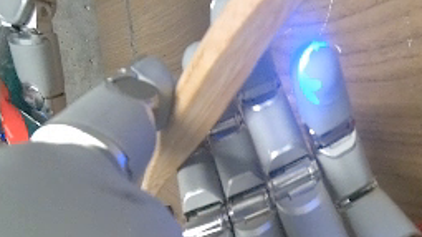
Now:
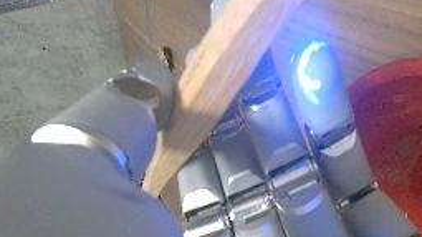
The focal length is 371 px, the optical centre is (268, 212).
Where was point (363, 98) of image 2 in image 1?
out of view
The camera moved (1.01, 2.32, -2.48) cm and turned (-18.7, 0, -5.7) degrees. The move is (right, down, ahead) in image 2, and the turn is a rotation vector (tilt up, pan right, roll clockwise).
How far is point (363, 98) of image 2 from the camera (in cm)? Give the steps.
In image 1: out of view, so can't triangulate
Depth ~ 19.1 cm
